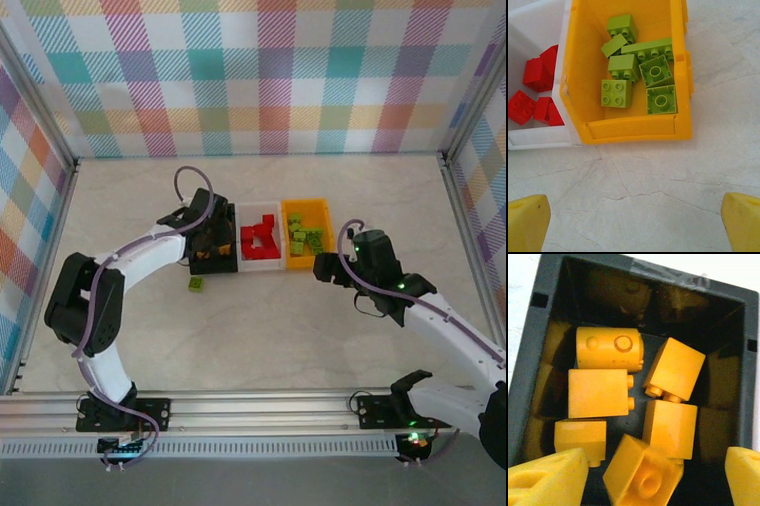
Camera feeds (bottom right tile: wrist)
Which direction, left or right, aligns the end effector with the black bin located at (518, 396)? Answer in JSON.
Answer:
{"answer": "left"}
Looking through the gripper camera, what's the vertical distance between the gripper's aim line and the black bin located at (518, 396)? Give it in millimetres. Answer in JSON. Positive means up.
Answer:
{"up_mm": 25}
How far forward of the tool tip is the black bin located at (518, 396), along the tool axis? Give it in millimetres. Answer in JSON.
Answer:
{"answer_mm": 13}
